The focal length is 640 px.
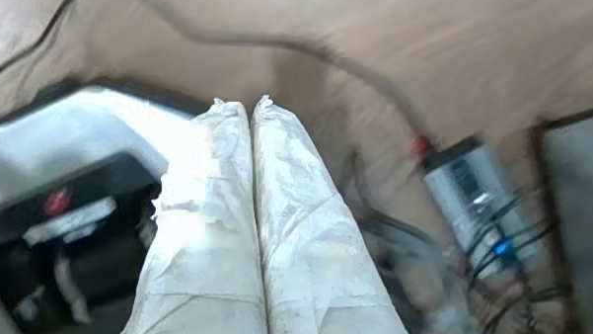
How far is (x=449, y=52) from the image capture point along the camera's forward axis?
1007 mm

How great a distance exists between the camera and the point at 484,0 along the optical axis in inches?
38.66

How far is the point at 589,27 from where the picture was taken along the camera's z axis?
39.40 inches

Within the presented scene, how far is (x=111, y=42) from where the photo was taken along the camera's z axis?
982mm

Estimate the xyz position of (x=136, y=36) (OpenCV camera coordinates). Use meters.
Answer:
(-0.253, -0.206, 0.980)

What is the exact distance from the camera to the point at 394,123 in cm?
103.9

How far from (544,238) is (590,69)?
0.27 metres

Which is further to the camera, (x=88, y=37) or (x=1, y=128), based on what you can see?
(x=88, y=37)

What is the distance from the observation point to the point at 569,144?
2.794 feet

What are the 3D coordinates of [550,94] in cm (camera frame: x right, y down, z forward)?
(37.7, -11.0, 103.5)

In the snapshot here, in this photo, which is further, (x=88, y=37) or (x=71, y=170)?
(x=88, y=37)

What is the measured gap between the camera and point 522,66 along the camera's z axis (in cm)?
101.8

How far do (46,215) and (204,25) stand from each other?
14.95 inches

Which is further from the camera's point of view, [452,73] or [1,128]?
[452,73]

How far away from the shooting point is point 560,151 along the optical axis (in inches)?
34.48

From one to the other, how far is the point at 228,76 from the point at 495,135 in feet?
1.40

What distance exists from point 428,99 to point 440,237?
9.08 inches

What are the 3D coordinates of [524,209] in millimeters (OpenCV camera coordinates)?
(347, 67, 1057)

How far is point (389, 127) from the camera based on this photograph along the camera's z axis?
1.04 metres

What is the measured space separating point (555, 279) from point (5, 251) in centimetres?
85.6

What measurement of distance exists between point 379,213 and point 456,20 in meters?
0.33
